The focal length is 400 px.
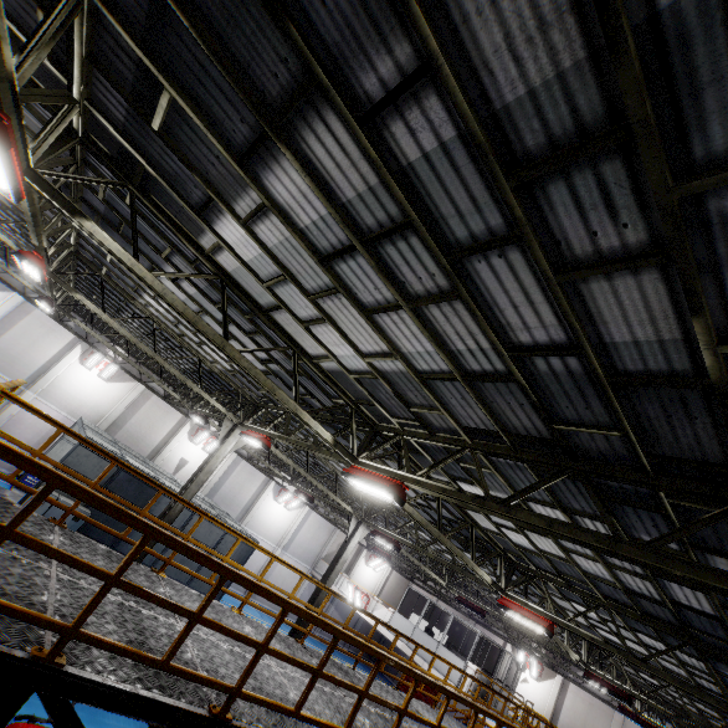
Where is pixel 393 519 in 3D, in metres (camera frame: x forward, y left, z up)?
(19.56, -1.49, -7.78)

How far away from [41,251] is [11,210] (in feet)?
17.1

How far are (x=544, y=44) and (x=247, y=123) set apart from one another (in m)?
2.99

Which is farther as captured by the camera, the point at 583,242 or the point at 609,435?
the point at 609,435

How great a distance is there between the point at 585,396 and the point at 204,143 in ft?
17.7

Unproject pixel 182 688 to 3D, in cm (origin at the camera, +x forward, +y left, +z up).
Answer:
(450, 207, -372)

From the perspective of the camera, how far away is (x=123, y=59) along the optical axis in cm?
453

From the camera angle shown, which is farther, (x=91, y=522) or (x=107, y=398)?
(x=107, y=398)

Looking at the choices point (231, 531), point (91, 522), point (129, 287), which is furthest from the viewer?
point (129, 287)

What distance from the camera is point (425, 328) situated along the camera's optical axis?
5.16m

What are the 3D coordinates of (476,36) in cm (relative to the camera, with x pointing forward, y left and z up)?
(250, -70, 203)

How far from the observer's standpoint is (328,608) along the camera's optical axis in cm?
3474

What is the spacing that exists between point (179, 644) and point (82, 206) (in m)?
9.18

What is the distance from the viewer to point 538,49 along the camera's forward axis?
2.37 meters

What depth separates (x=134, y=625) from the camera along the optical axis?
17.1 ft

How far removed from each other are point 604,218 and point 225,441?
14248mm

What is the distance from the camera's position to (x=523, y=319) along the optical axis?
414cm

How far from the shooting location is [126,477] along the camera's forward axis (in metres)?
17.9

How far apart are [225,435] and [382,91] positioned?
13.8 metres

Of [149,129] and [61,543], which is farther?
[61,543]

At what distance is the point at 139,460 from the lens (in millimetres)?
21638

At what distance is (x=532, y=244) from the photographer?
3.31m

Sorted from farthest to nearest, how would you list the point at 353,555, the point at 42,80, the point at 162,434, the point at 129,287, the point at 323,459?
the point at 353,555 → the point at 162,434 → the point at 323,459 → the point at 129,287 → the point at 42,80
